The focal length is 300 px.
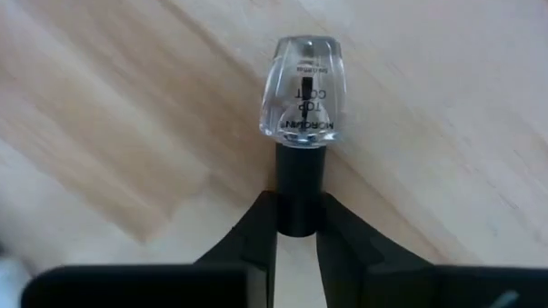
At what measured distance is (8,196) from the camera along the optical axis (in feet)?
0.38

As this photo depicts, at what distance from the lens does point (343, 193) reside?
0.386 ft

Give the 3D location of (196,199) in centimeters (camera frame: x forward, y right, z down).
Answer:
(11.8, -3.1, 1.8)

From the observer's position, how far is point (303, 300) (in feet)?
0.43

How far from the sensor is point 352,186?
0.12 m

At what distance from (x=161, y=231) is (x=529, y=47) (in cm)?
15.2

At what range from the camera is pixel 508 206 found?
120 millimetres

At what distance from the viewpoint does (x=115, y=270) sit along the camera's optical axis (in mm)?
35

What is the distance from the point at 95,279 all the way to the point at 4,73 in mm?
110

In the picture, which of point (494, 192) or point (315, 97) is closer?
point (315, 97)

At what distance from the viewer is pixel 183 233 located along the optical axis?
122 millimetres

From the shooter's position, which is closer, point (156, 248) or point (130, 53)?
point (130, 53)

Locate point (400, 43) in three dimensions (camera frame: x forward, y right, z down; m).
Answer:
(0.102, 0.043, -0.038)

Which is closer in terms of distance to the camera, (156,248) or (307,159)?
(307,159)

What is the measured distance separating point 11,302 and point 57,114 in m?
0.08

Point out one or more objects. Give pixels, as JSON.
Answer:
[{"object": "clear top-coat bottle", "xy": [303, 102]}]

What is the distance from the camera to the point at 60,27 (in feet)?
0.32

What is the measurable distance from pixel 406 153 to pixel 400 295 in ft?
0.25
